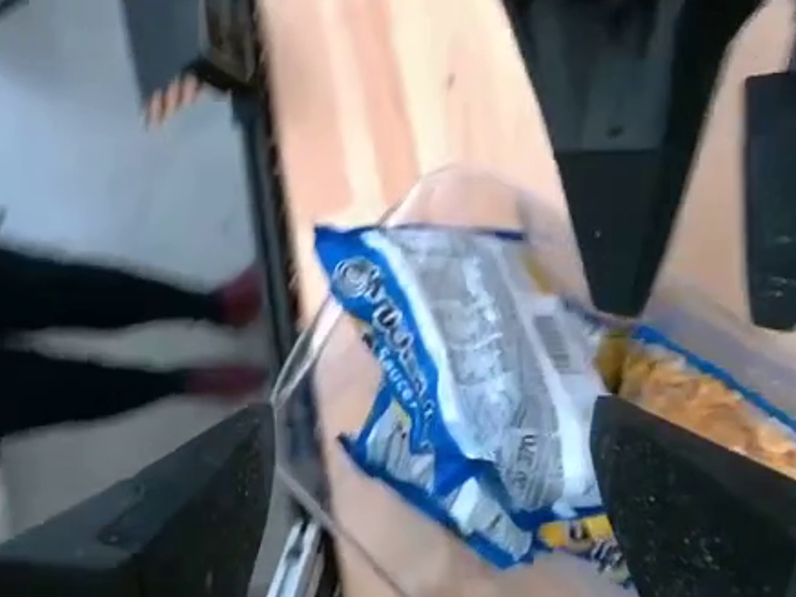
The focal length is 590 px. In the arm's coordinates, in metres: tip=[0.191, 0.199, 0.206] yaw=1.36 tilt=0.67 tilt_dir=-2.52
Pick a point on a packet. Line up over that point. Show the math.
Packet: at (481, 344)
Spot straight below the gripper: (552, 405)
Offset right in the image ≈ -0.019 m
Offset up in the image ≈ 0.018 m
Image right, in the arm's axes = (cos(yaw), sin(yaw)) = (cos(1.36), sin(1.36)) = (0.209, 0.978)
Image up, in the arm's axes = (-sin(yaw), cos(yaw)) = (-0.978, 0.209)
Move = offset right × image right + offset up × image up = -0.019 × (0.209, 0.978) + 0.018 × (-0.978, 0.209) = (-0.022, -0.015) m
Goal = tip + move = (0.191, 0.199) + (-0.022, -0.015) = (0.169, 0.184) m
Distance to move = √((-0.022)² + (-0.015)²) = 0.027 m
Lined up before moving (within 0.02 m)? 0.027 ≥ 0.02, so no
